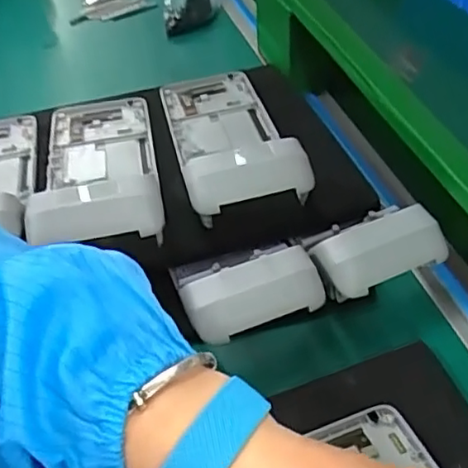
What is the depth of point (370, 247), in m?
0.374
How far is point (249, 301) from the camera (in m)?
0.352
